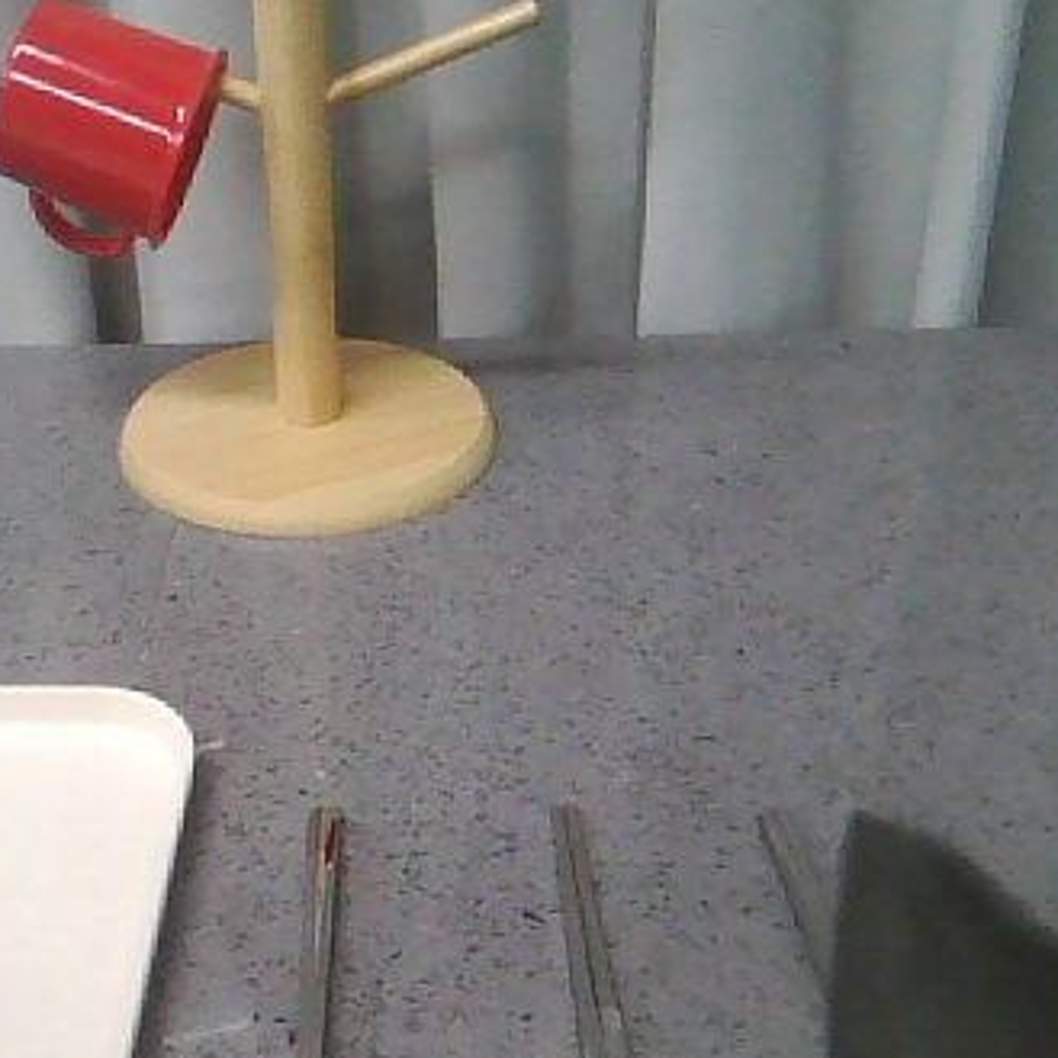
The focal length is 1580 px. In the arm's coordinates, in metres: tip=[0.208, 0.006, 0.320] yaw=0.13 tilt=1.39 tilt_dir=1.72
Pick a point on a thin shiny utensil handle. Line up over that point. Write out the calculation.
Thin shiny utensil handle: at (329, 824)
Where the gripper would land: below the picture
Error right in the picture ≈ -0.020 m
Error up in the picture ≈ 0.256 m
Picture right, in the arm's axes = (cos(yaw), sin(yaw)) = (cos(0.13), sin(0.13)) = (0.992, 0.130)
Picture up, in the arm's axes = (-sin(yaw), cos(yaw)) = (-0.130, 0.992)
Move = error right × picture right + error up × picture up = -0.020 × (0.992, 0.130) + 0.256 × (-0.130, 0.992) = (-0.053, 0.251) m
New position = tip + move = (0.208, 0.006) + (-0.053, 0.251) = (0.155, 0.257) m
Distance to move = √((-0.053)² + 0.251²) = 0.257 m
Lined up already (within 0.02 m)? 0.257 ≥ 0.02, so no
